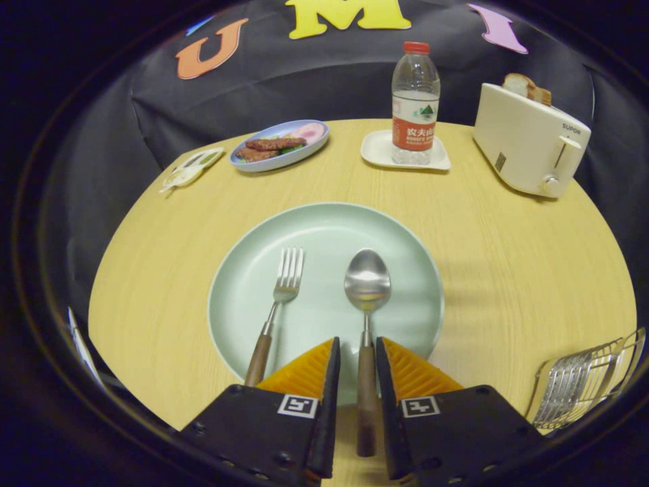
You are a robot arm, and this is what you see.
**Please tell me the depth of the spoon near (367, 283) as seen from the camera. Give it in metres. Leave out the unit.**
0.180

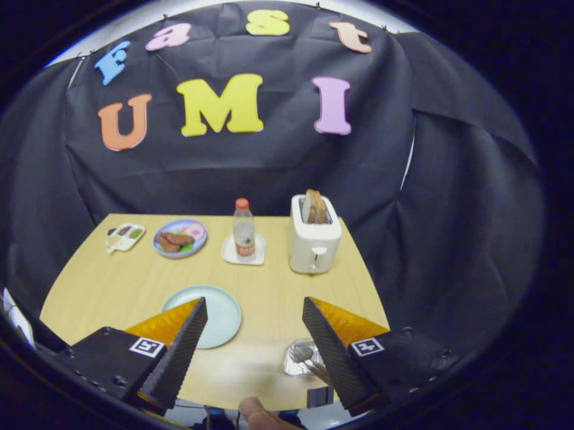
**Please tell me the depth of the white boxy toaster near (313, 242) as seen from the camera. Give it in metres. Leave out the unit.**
0.462

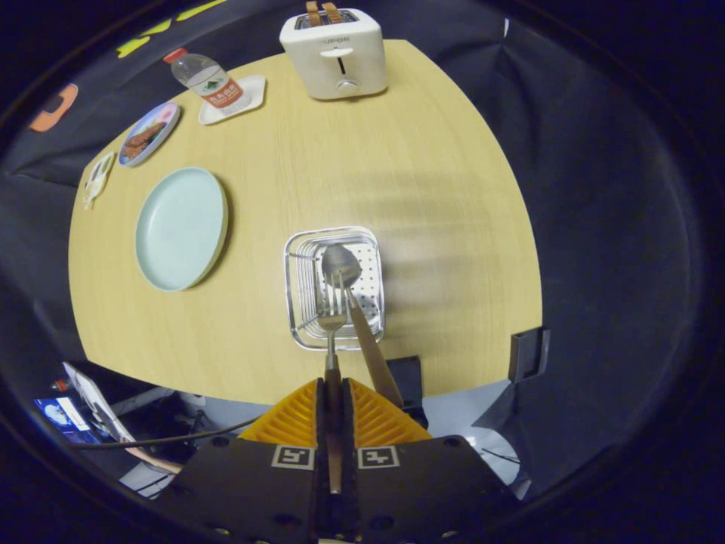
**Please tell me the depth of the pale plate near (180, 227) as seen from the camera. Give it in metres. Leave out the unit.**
0.298

